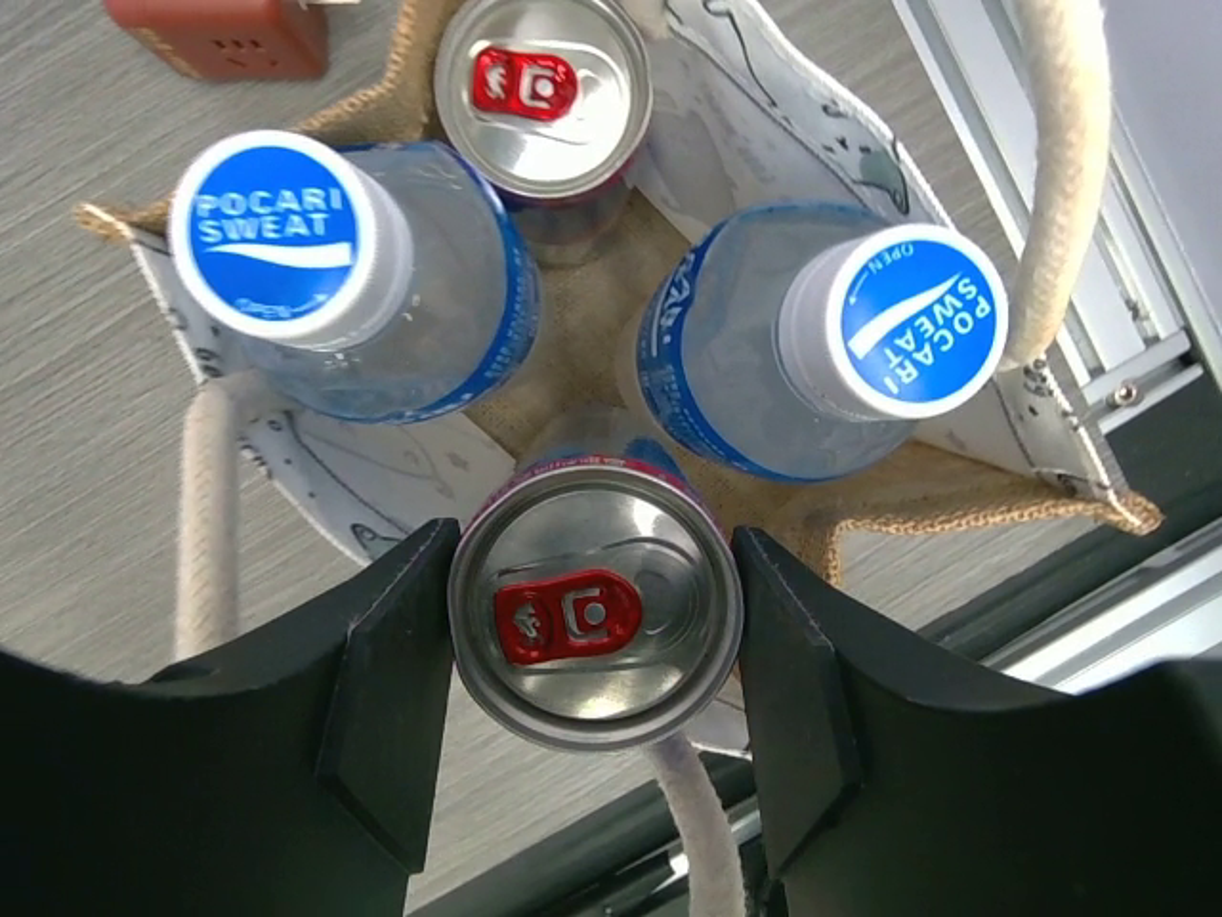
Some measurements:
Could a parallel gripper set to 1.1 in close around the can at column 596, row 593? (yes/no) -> no
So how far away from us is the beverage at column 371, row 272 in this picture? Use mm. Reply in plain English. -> The z-distance from the camera to the beverage at column 371, row 272 is 108 mm.
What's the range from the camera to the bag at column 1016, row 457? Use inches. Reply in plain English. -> Relative to the camera, the bag at column 1016, row 457 sits at a depth of 7.3 in.
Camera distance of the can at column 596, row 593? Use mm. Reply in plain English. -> From the viewpoint of this photo, the can at column 596, row 593 is 126 mm away.
